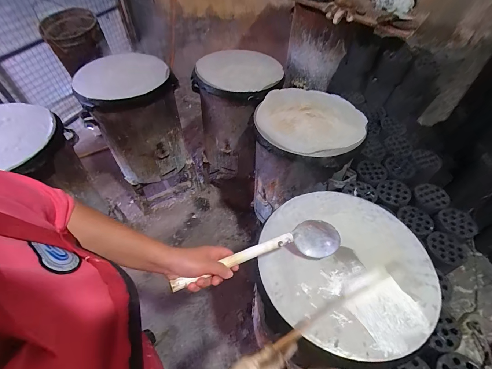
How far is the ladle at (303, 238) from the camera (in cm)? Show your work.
Opposite edges: (170, 280), (340, 240)
Actual span: about 34.3 cm
Apparent span = sqrt((340 - 170)^2 + (280 - 240)^2) = 175 px
Focal length: about 260 px
Distance = focal length * actual span / apparent span = 260 * 34.3 / 175 = 51.0 cm
